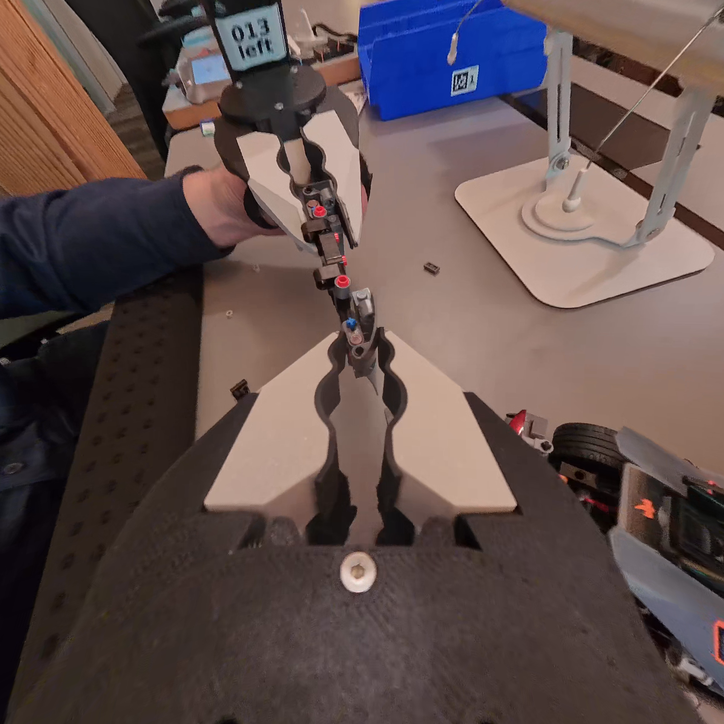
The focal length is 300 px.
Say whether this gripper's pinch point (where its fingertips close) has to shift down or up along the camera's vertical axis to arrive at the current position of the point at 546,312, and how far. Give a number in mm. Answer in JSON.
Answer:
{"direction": "up", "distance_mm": 30}

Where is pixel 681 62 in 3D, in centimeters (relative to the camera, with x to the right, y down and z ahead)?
(16.7, -15.6, 15.9)

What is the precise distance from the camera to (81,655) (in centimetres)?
4.3

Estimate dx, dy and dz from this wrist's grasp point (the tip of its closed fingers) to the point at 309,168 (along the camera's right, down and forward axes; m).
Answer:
(-0.039, -0.126, 0.069)

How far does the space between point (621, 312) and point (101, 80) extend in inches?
200.94

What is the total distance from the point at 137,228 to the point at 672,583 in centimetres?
41.3

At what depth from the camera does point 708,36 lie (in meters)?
0.142

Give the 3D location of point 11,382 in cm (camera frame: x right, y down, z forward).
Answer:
(-33.5, 2.0, 29.0)

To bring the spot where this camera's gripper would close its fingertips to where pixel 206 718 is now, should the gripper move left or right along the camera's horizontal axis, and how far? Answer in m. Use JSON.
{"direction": "left", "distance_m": 0.019}

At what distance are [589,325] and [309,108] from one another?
0.903ft

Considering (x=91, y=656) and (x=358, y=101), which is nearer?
(x=91, y=656)

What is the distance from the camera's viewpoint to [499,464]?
7.2 cm

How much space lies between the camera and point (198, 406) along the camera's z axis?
0.279 meters

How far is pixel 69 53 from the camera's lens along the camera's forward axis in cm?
287.4

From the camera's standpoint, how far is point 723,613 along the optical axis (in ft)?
0.308

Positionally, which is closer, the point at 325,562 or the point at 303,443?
the point at 325,562

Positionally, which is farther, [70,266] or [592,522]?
[70,266]

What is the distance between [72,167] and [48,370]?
0.411m

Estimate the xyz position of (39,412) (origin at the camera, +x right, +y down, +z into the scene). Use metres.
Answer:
(-0.318, 0.050, 0.299)

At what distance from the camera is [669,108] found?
0.413m

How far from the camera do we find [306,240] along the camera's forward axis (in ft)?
0.522

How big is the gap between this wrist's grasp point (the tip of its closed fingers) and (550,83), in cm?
33.2

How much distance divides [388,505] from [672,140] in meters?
0.312

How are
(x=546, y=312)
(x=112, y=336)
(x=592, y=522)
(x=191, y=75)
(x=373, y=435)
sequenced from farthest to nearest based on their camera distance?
(x=191, y=75) > (x=112, y=336) > (x=546, y=312) > (x=373, y=435) > (x=592, y=522)

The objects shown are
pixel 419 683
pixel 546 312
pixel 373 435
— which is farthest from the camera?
pixel 546 312

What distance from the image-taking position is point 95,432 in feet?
0.839

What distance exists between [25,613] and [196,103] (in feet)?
2.674
